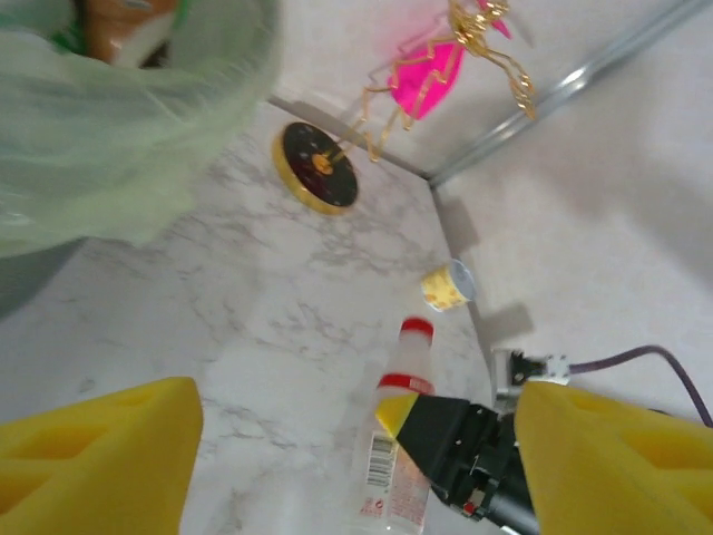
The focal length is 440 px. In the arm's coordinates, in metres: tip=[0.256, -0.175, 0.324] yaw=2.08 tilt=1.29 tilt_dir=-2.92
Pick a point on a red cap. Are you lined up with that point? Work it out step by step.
Red cap: pixel (412, 323)
Where the gripper would land if lowered straight down: (17, 524)
Gap right in the image ≈ 0.215 m
Gap up in the image ≈ 0.169 m
Image right, in the arm's axes = (cos(yaw), sin(yaw)) = (cos(2.08), sin(2.08)) = (-0.487, 0.873)
Image up, in the arm's axes = (-sin(yaw), cos(yaw)) = (-0.873, -0.487)
Move = gap right × image right + gap up × image up = 0.215 × (-0.487, 0.873) + 0.169 × (-0.873, -0.487) = (-0.252, 0.105) m
Target = tip + move = (0.256, -0.175) + (-0.252, 0.105) = (0.004, -0.070) m
Distance to move = √((-0.252)² + 0.105²) = 0.273 m
Lined up (within 0.02 m)? 0.273 ≥ 0.02, so no
